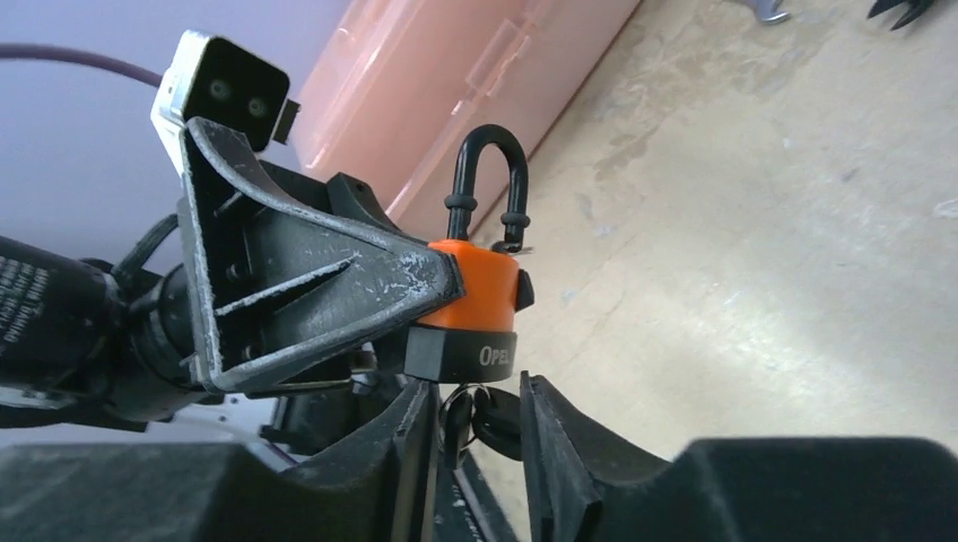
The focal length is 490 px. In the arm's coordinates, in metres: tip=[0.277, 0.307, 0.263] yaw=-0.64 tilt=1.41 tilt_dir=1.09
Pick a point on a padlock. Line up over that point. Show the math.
Padlock: at (480, 300)
Where the gripper would land: (481, 364)
Offset right in the picture ≈ 0.004 m
Offset up in the picture ≈ 0.018 m
Picture right, in the arm's axes = (cos(yaw), sin(yaw)) = (cos(-0.64), sin(-0.64)) = (0.802, -0.597)
Picture up, in the arm's axes = (-sin(yaw), cos(yaw)) = (0.597, 0.802)
Move = offset right * picture right + offset up * picture up = 0.004 * (0.802, -0.597) + 0.018 * (0.597, 0.802) = (0.014, 0.012) m
Target = tip + move = (0.277, 0.307) + (0.014, 0.012) = (0.291, 0.319) m
Length of the move = sqrt(0.014^2 + 0.012^2) = 0.018 m
Lined up before the move (within 0.02 m)? 0.018 < 0.02, so yes
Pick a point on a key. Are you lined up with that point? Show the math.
Key: at (484, 420)
Where the gripper would land: (481, 364)
Offset right in the picture ≈ -0.015 m
Offset up in the picture ≈ -0.011 m
Picture right, in the arm's axes = (cos(yaw), sin(yaw)) = (cos(-0.64), sin(-0.64)) = (0.802, -0.597)
Picture up, in the arm's axes = (-sin(yaw), cos(yaw)) = (0.597, 0.802)
Move = offset right * picture right + offset up * picture up = -0.015 * (0.802, -0.597) + (-0.011) * (0.597, 0.802) = (-0.019, 0.000) m
Target = tip + move = (0.277, 0.307) + (-0.019, 0.000) = (0.258, 0.307) m
Length of the move = sqrt((-0.019)^2 + 0.000^2) = 0.019 m
Lined up (within 0.02 m)? 0.019 < 0.02, so yes
